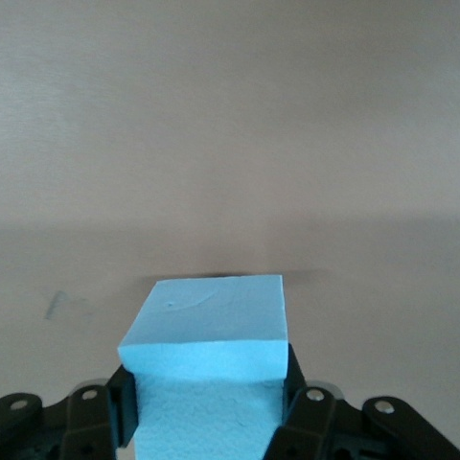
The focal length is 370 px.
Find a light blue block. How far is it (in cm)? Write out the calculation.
Pixel: (202, 347)
Edge pixels: (126, 367), (286, 367)
Size in the image = 286 - 126 = 160 px
Physical size: about 5.4 cm
Distance = focal length * physical size / size in the image = 370 * 5.4 / 160 = 12.5 cm
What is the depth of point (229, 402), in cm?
12.6
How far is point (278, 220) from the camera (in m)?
0.209
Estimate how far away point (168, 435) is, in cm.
12.9
